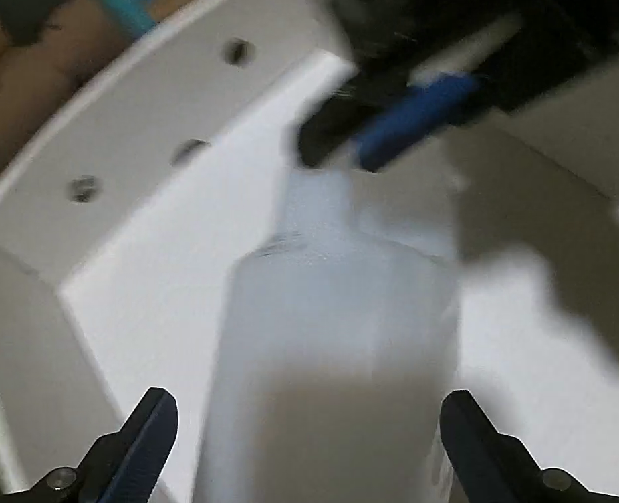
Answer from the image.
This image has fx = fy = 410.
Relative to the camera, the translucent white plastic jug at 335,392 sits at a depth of 19.0 centimeters.
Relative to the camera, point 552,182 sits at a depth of 21.2 centimeters.
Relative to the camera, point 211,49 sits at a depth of 25.7 centimeters.
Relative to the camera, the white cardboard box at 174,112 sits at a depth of 26.8 centimeters.
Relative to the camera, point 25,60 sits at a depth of 70.1 centimeters.
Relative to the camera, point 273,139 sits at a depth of 28.6 centimeters.
